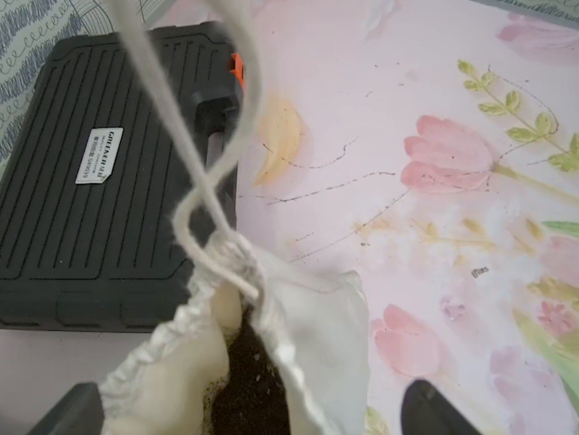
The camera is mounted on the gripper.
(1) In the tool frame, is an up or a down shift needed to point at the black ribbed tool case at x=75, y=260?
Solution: Down.
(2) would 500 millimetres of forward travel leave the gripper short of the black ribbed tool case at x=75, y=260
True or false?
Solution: False.
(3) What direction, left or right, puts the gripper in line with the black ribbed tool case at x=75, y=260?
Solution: Left.
